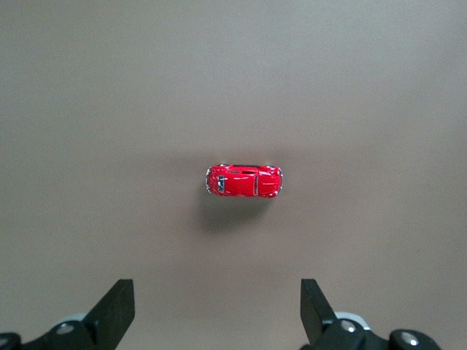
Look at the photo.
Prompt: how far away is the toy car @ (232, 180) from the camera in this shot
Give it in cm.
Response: 39.3cm

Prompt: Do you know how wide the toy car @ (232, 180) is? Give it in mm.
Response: 46mm

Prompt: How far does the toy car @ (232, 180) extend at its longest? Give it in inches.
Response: 4.3in

